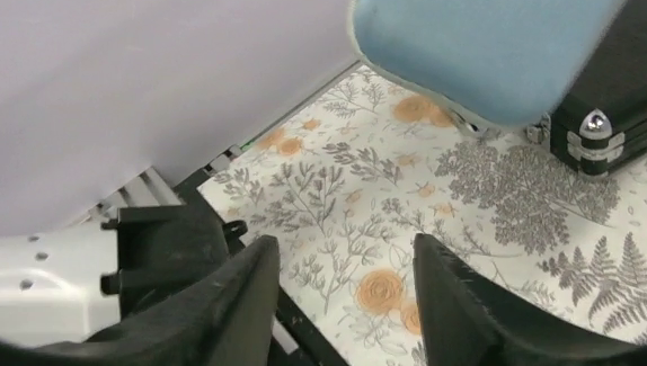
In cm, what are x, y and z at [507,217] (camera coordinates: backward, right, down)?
(-38.6, 14.9, 2.8)

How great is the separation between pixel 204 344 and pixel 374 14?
10.4cm

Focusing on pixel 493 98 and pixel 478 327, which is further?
pixel 493 98

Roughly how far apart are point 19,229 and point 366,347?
1.401ft

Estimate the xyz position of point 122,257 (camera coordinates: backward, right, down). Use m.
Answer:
(-0.283, -0.115, 0.043)

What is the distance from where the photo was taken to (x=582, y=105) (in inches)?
13.70

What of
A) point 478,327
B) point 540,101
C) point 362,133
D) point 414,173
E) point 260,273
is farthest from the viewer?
point 362,133

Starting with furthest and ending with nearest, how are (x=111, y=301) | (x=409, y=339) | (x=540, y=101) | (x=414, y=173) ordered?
(x=414, y=173) > (x=409, y=339) > (x=111, y=301) > (x=540, y=101)

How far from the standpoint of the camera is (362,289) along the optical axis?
1.271 ft

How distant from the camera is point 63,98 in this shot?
0.519 meters

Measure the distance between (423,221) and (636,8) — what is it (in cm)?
25.9

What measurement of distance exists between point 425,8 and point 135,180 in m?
0.530

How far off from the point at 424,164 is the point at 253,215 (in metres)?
0.175

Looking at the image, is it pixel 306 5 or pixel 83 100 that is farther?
pixel 306 5

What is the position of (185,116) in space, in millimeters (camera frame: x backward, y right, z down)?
(-603, -167, -81)

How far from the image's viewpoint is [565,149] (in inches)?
14.81

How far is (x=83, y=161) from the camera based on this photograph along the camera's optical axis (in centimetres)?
56.1

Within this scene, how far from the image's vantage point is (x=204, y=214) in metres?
0.320

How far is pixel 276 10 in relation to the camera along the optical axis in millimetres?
607

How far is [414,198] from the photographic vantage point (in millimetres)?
433

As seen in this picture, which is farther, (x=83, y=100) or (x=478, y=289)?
(x=83, y=100)

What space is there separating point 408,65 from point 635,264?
0.909ft

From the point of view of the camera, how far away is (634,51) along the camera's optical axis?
369 mm
